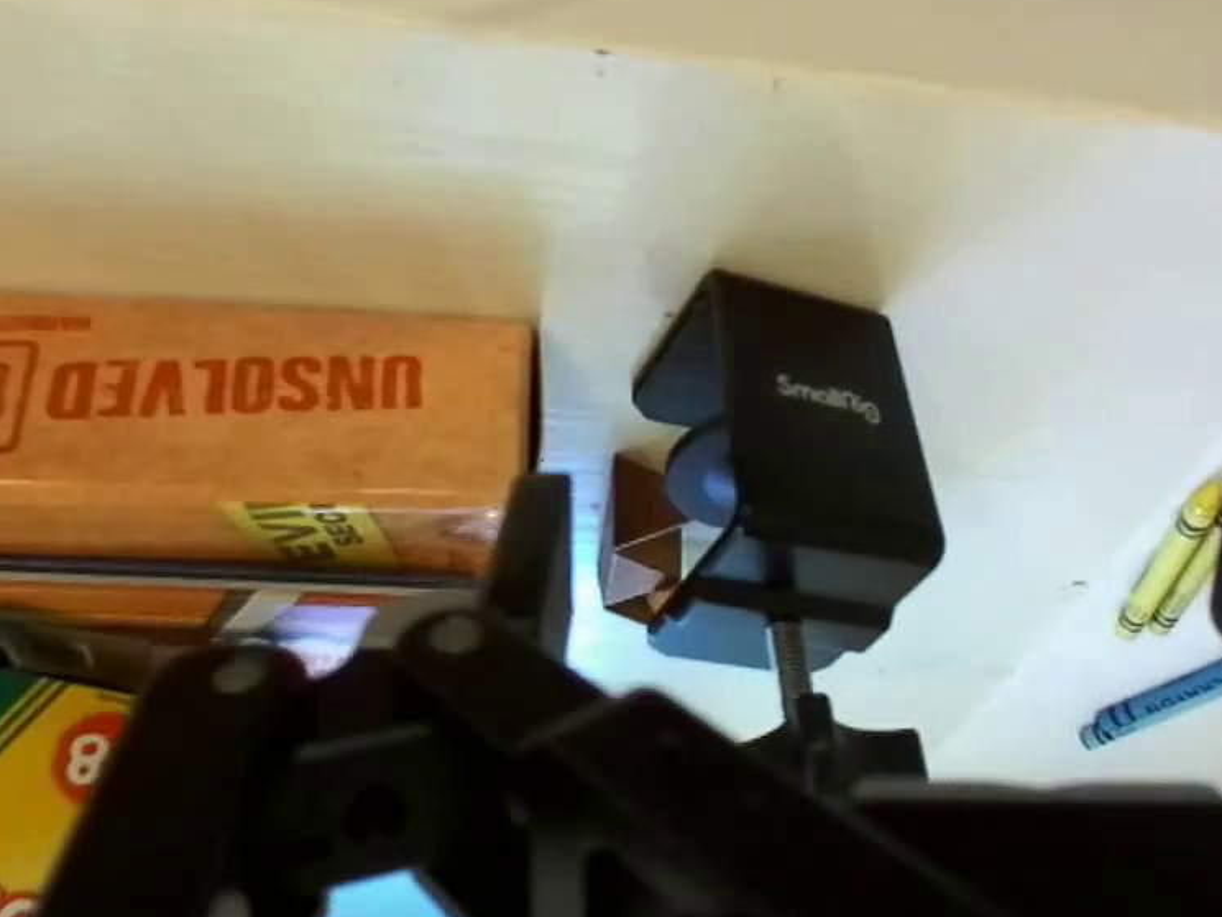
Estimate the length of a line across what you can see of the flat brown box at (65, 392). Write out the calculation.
True size ≈ 5.6 cm
Edges: (59, 555), (70, 297)
Size in the image = √((70 − 59)² + (555 − 297)²) = 258 px
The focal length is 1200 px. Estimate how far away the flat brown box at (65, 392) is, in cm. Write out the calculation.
Depth = focal length × true size ÷ size in the image = 1200 × 5.6 ÷ 258 = 26.0 cm
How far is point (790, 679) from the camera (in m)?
0.247
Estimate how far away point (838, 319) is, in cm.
27.5
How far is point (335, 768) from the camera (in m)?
0.110
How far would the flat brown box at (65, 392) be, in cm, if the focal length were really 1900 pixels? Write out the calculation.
Depth = focal length × true size ÷ size in the image = 1900 × 5.6 ÷ 258 = 41.2 cm
